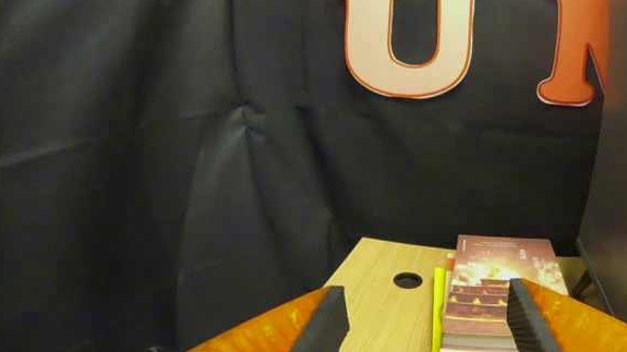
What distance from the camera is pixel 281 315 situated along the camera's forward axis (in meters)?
0.130

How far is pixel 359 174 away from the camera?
0.823 metres

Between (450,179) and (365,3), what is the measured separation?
47.9cm

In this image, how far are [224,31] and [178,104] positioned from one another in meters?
0.219

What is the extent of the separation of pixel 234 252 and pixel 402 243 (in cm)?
41.9

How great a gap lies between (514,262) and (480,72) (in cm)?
41.6

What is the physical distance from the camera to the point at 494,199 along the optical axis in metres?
0.667

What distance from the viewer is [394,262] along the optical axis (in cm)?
72.2

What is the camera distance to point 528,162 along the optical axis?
60.1 cm

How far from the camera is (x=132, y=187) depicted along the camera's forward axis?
65.0 cm

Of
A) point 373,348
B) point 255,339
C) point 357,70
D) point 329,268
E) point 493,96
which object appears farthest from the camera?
point 329,268

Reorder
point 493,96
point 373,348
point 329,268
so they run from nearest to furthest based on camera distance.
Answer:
1. point 373,348
2. point 493,96
3. point 329,268

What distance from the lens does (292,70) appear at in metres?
0.815

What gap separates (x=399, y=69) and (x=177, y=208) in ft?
1.953

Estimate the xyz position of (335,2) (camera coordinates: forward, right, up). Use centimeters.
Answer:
(71.6, 2.7, 44.8)

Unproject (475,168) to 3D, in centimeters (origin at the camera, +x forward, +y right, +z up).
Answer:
(66.3, 33.3, 1.3)

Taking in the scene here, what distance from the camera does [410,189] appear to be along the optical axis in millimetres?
762

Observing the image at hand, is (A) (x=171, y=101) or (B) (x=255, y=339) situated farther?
(A) (x=171, y=101)

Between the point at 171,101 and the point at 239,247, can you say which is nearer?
the point at 171,101

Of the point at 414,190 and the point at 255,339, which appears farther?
the point at 414,190

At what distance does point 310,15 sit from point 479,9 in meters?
0.398

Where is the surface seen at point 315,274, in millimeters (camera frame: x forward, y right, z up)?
(991, -8, -324)

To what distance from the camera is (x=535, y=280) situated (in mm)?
407
